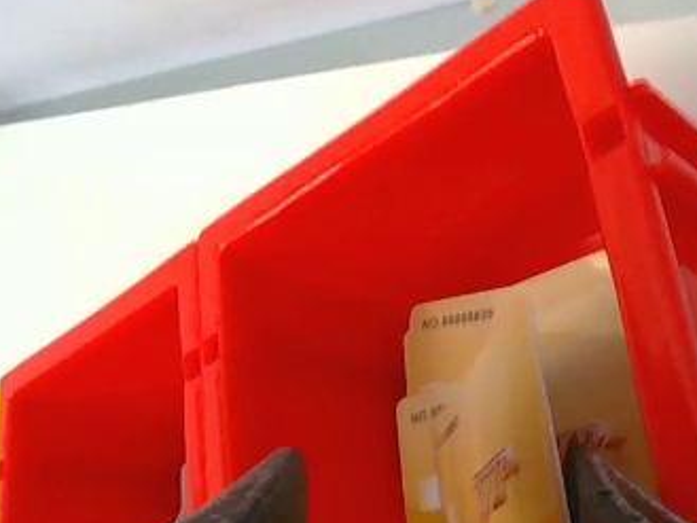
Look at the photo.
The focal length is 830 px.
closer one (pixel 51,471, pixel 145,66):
pixel 51,471
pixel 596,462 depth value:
128 millimeters
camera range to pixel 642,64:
221 millimeters
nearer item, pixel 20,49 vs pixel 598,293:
pixel 598,293
